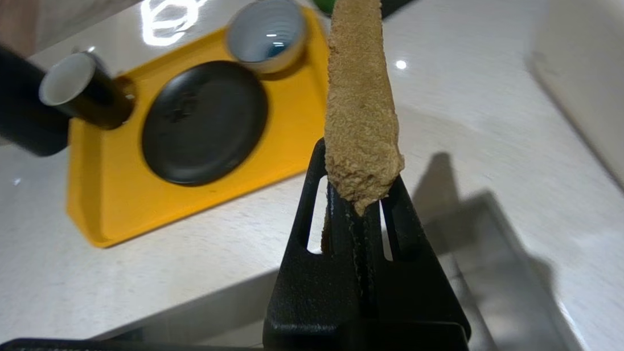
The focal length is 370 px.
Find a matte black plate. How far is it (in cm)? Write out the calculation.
Pixel: (206, 116)
Opposite edges: (170, 181), (239, 65)
Size in pixels = √((239 − 170)² + (181 − 65)²) = 135 px
True size ≈ 19.4 cm
Distance from the camera = focal length × true size ÷ size in pixels = 370 × 19.4 ÷ 135 = 53.2 cm
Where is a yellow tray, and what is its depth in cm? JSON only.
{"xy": [123, 203], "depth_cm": 52.5}
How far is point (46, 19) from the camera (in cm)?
239.8
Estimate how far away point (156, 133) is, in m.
0.54
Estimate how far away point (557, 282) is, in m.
0.34
